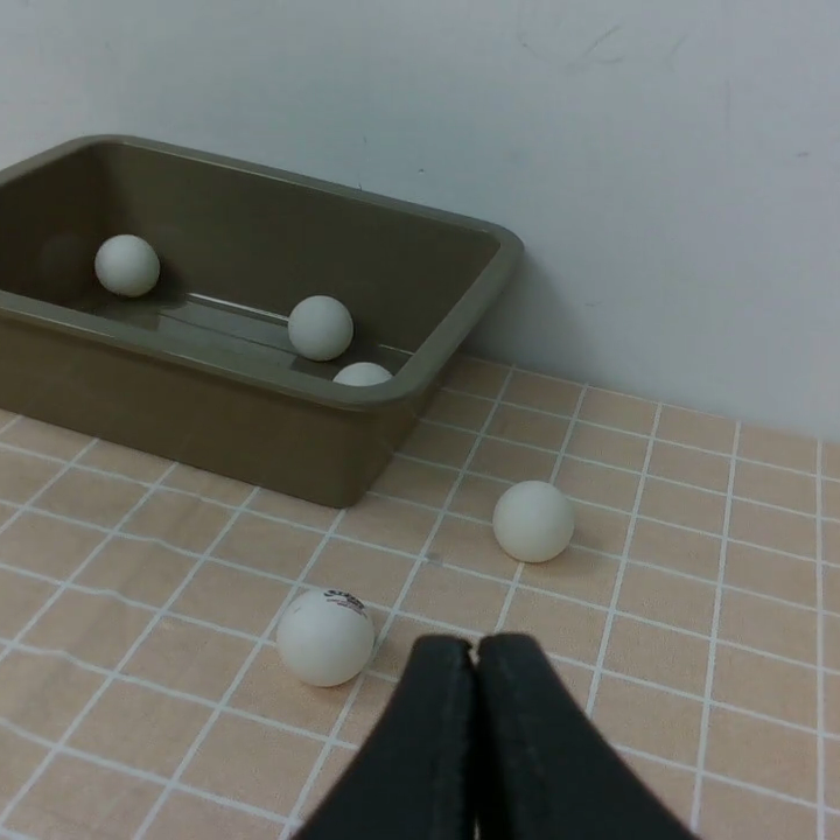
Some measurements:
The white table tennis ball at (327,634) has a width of four centimetres.
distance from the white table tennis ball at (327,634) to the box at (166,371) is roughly sixteen centimetres
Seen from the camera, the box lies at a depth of fifty-one centimetres.
